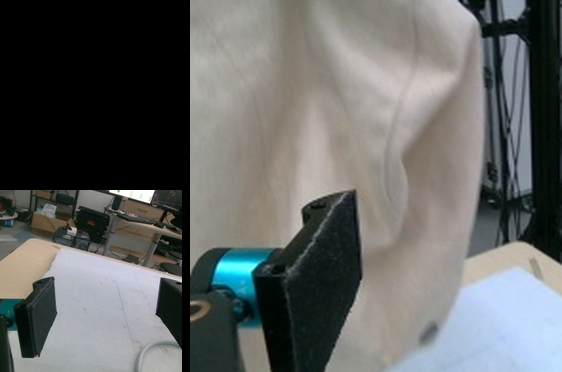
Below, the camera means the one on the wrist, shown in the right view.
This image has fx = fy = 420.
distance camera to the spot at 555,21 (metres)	1.2
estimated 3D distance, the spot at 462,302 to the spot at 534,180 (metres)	1.0
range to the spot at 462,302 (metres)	0.6
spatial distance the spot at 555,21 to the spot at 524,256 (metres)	0.9
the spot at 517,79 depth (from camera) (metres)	1.4
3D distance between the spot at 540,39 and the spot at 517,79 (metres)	0.2
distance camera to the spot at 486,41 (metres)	1.3
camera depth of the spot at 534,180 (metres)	1.4
